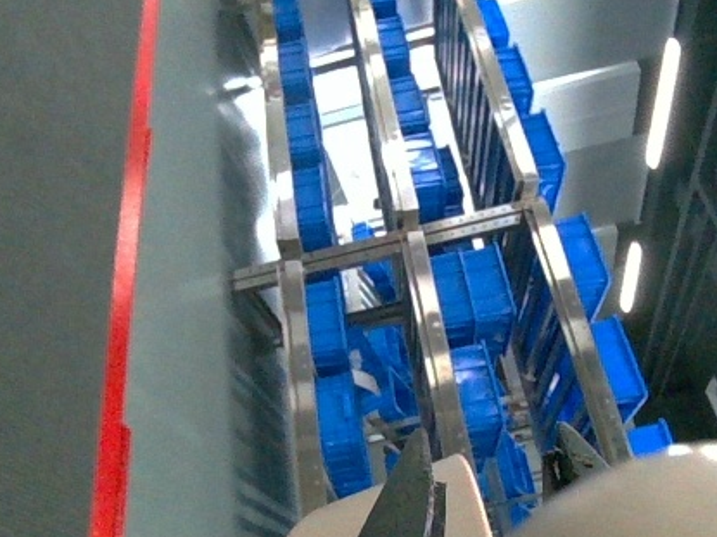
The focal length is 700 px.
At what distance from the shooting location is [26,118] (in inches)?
16.67

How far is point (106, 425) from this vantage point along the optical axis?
1.365 feet

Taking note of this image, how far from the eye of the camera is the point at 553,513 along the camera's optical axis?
77 mm

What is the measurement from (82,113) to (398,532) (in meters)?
0.47

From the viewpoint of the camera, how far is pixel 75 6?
0.53 m

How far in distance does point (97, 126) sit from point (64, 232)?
0.375 feet

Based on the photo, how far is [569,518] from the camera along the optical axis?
2.92 inches

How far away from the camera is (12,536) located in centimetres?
31.6

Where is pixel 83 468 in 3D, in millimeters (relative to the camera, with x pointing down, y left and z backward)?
(107, 145, -380)

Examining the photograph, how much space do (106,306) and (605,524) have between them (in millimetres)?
422

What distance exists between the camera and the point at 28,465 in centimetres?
33.9

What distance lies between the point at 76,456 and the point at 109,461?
0.04 meters

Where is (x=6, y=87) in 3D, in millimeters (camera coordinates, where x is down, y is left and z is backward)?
(-103, 198, -413)

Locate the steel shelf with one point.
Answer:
[405, 204]

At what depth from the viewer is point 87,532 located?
0.36 meters
